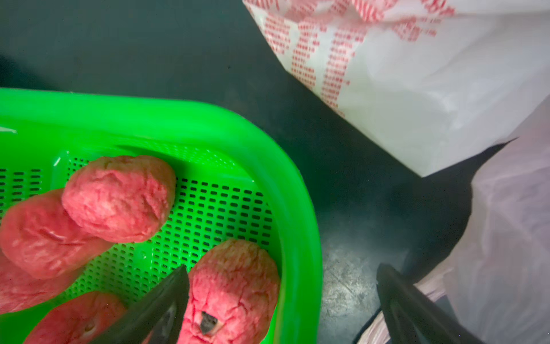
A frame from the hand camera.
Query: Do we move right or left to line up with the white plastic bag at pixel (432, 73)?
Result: right
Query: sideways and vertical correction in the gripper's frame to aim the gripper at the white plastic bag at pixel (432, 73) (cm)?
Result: right 7.9 / up 8.6
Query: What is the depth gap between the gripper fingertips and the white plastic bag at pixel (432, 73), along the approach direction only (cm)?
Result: 4.6
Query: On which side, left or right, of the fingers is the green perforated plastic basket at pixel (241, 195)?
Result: left
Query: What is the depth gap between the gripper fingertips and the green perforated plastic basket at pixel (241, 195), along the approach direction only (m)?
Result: 0.087
